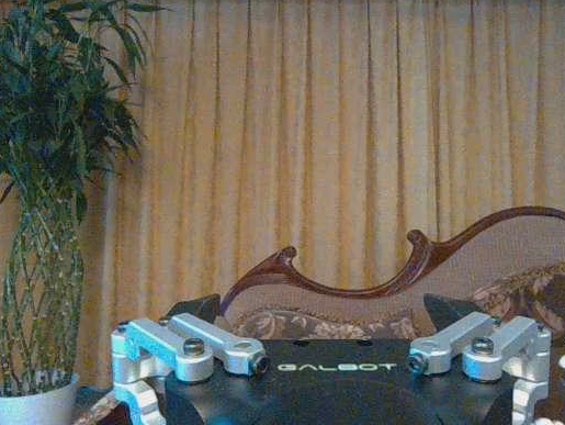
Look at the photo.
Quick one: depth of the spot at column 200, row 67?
2.485 m
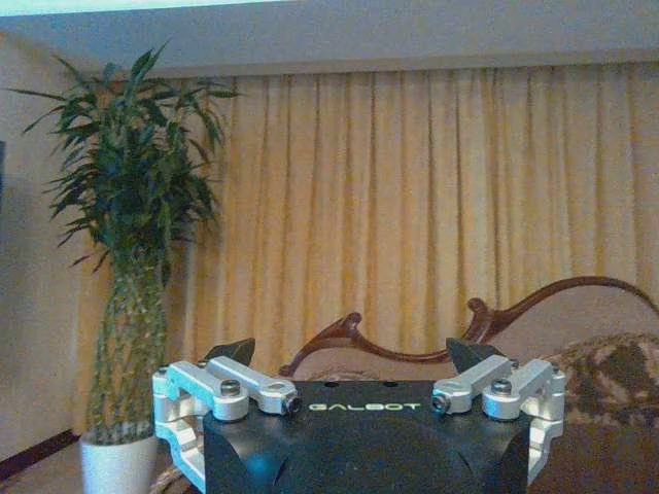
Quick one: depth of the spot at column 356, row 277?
2.416 m
